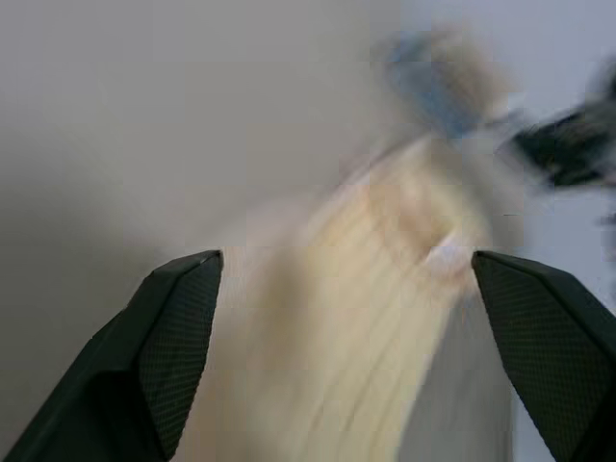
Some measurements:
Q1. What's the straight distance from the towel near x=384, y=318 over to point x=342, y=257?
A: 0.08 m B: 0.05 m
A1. B

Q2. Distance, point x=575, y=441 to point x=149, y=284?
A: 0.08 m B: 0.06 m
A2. A

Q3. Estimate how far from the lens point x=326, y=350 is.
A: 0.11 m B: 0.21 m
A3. B

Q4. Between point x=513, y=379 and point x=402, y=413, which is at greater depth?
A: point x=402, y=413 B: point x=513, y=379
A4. A

